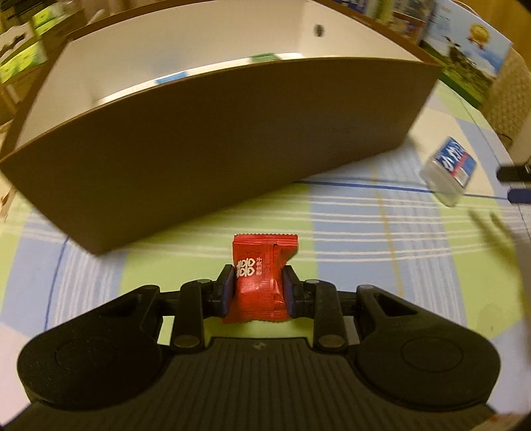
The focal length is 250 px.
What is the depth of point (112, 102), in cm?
8.4
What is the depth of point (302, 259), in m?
0.18
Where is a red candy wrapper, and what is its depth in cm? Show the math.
Position in the image: (259, 256)
Edge pixels: (255, 319), (266, 234)
Apparent size = √((266 - 255)² + (319 - 234)²) = 86 px
Physical size ≈ 5.6 cm
Depth = focal length · physical size / apparent size = 250 · 5.6 / 86 = 16.3 cm
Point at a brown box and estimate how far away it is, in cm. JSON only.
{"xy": [122, 169], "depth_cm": 11.7}
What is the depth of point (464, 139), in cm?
29.1
